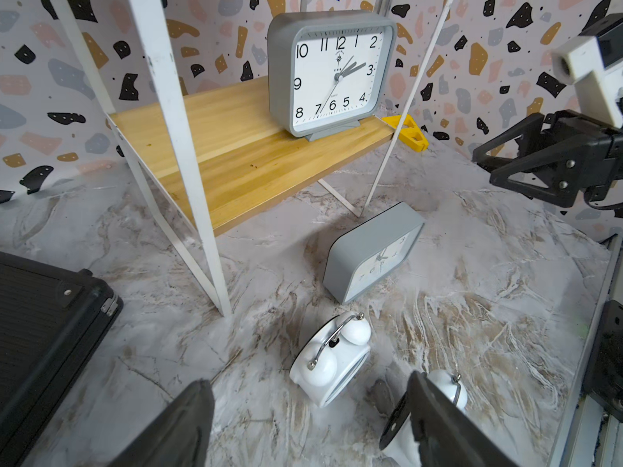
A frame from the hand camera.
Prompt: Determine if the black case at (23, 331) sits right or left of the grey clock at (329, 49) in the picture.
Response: left

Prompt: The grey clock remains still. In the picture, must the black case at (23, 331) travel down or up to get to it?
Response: up

